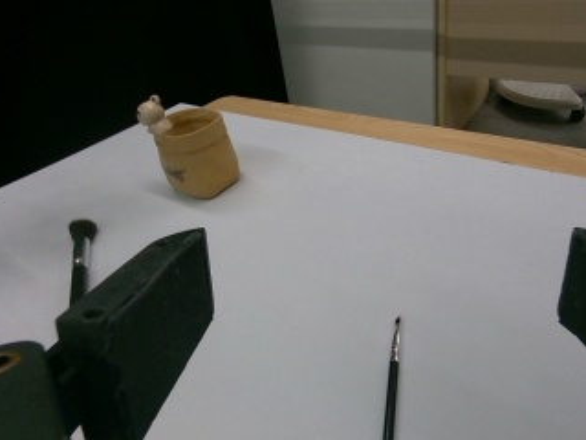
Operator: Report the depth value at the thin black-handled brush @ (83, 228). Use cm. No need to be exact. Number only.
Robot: 40
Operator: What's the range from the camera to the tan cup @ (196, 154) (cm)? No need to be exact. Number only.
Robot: 40
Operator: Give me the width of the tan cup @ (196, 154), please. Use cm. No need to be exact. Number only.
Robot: 7
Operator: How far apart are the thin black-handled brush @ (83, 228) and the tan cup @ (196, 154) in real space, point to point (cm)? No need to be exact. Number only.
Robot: 13
